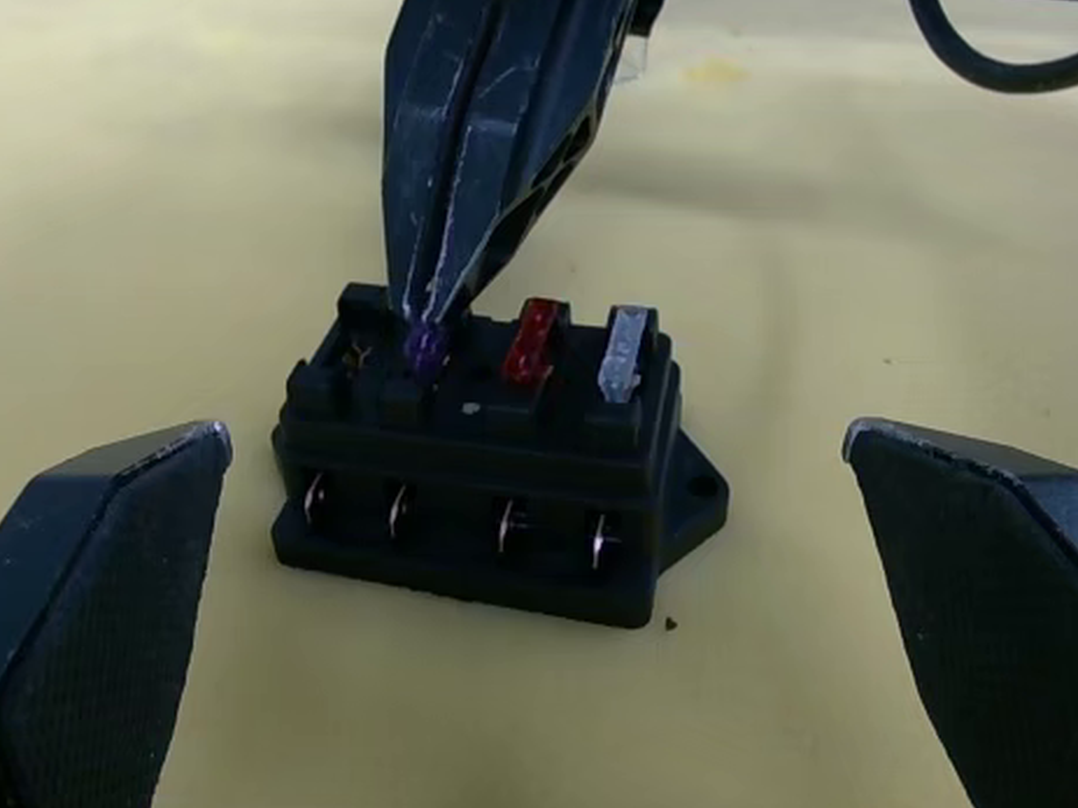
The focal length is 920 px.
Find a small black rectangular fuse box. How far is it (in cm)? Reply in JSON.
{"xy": [543, 499], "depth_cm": 13.9}
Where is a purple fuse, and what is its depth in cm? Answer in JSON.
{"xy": [424, 348], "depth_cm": 14.3}
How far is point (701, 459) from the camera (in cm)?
16.0
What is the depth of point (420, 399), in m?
0.138
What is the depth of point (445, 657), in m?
0.143
